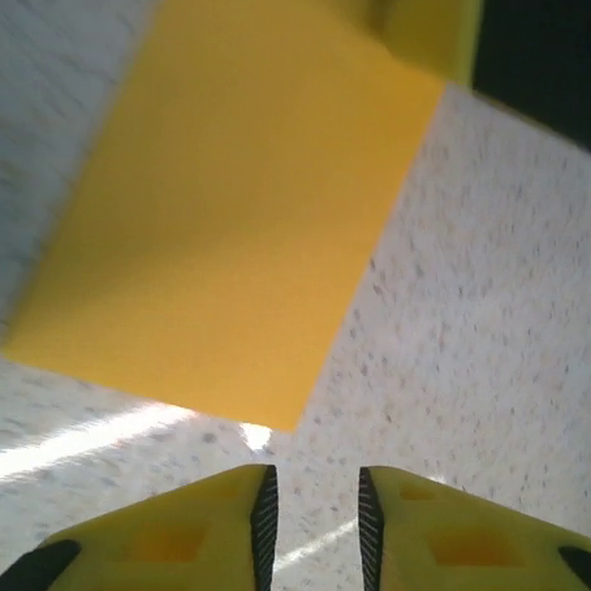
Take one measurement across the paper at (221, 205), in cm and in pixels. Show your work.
Real size ~ 9.3 cm
Edges: (94, 149), (363, 267)
Size in the image = sqrt((363 - 94)**2 + (267 - 149)**2) = 294 px
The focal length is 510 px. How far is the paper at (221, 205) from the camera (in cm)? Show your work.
Distance = focal length * real size / size in the image = 510 * 9.3 / 294 = 16.1 cm
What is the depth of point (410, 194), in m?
0.185
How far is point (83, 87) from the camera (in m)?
0.121
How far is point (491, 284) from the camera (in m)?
0.221
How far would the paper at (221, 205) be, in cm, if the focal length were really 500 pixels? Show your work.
Distance = focal length * real size / size in the image = 500 * 9.3 / 294 = 15.8 cm
